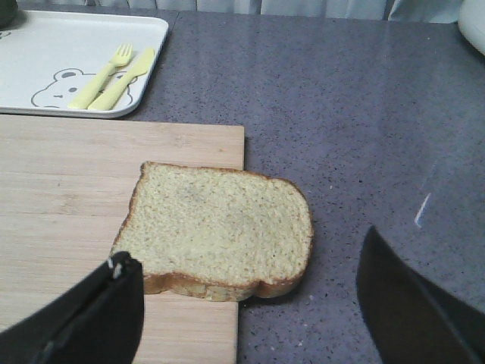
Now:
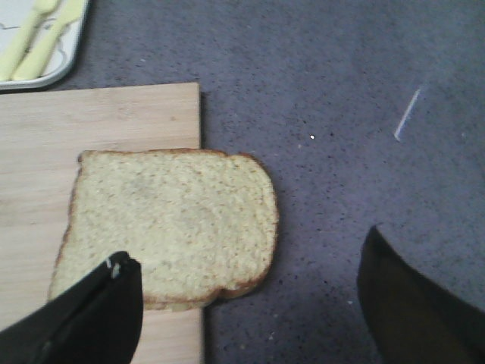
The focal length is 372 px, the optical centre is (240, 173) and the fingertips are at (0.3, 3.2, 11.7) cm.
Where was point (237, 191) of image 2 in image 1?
[277, 207]
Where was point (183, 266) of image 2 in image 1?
[226, 258]
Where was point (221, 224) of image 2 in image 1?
[261, 230]
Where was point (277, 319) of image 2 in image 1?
[307, 329]
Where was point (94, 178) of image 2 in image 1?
[153, 182]
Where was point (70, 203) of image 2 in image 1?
[131, 198]
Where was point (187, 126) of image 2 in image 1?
[232, 157]
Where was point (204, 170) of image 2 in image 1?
[248, 187]
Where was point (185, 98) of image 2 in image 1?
[232, 136]
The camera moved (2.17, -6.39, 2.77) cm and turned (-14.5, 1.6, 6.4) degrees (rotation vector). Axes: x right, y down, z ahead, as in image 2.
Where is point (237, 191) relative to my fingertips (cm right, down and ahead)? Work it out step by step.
In image 1: (277, 207)
Lens distortion: small
With the camera's turn undone = (277, 207) rotated by (14.5, -1.6, -6.4) degrees = (265, 109)
Disparity in y = 109 - 191 = -82 px
Pixels from centre = 109 - 173 = -64 px
Depth = (focal length * move down - pixels from centre * move ahead) / disparity = (372 * (-6.39) - (-64) * 2.77) / (-82) = (-2377.08 - (-177.28)) / (-82) = -2199.8 / (-82) = 26.8 cm
Right of the camera = (x - centre x) * depth / focal length = (237 - 240) * 26.8 / 372 = -0.2 cm
Down from the camera = (y - centre y) * depth / focal length = (191 - 173) * 26.8 / 372 = 1.3 cm
From the fingertips = (right, down, depth) - fingertips = (-0.2, 1.3, 26.8) - (0.3, 3.2, 11.7) = (-0.5, -1.9, 15.1) cm
Would the fingertips close on that exact spot? no
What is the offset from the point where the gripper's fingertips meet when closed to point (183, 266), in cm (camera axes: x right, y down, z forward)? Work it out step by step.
In image 1: (226, 258)
Lens distortion: small
With the camera's turn undone = (226, 258) rotated by (14.5, -1.6, -6.4) degrees = (220, 164)
Disparity in y = 164 - 266 = -102 px
Pixels from centre = 164 - 173 = -9 px
Depth = (focal length * move down - pixels from centre * move ahead) / disparity = (372 * (-6.39) - (-9) * 2.77) / (-102) = (-2377.08 - (-24.93)) / (-102) = -2352.15 / (-102) = 23.1 cm
Right of the camera = (x - centre x) * depth / focal length = (183 - 240) * 23.1 / 372 = -3.5 cm
Down from the camera = (y - centre y) * depth / focal length = (266 - 173) * 23.1 / 372 = 5.8 cm
From the fingertips = (right, down, depth) - fingertips = (-3.5, 5.8, 23.1) - (0.3, 3.2, 11.7) = (-3.8, 2.6, 11.4) cm
Would the fingertips close on that exact spot? no
